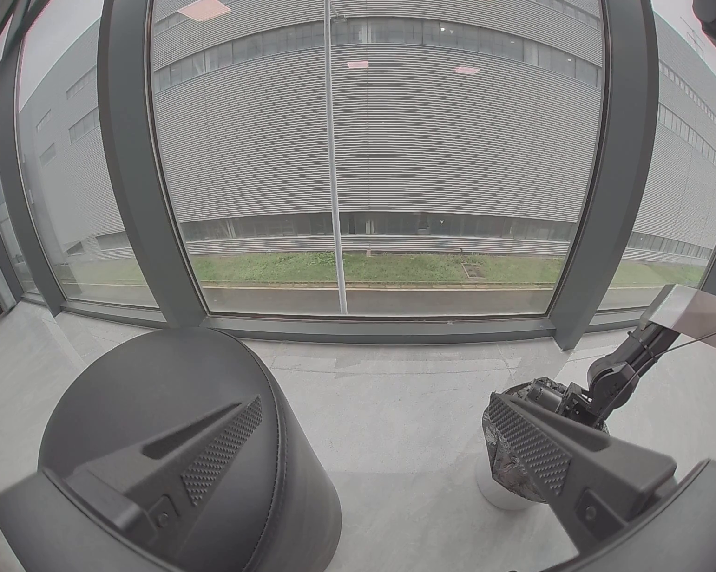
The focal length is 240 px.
Which is closest to the camera between the point at (256, 287) and the point at (440, 457)?
(A) the point at (256, 287)
(B) the point at (440, 457)
(B) the point at (440, 457)
Could you estimate how far the point at (343, 334) is from the camera?
(A) 274 mm
(B) 1426 mm
(C) 823 mm
(D) 475 mm
(C) 823 mm
What distance is the point at (346, 257) from the camera at?
(A) 374 mm
(B) 753 mm
(C) 1518 mm
(D) 3060 mm
(B) 753 mm
What's the straight distance from the point at (440, 457) over to the point at (322, 238)?
(A) 348 mm
(B) 684 mm
(B) 684 mm
Give me the depth of the point at (422, 333).
(A) 294 mm
(B) 486 mm
(C) 178 mm
(D) 804 mm
(D) 804 mm
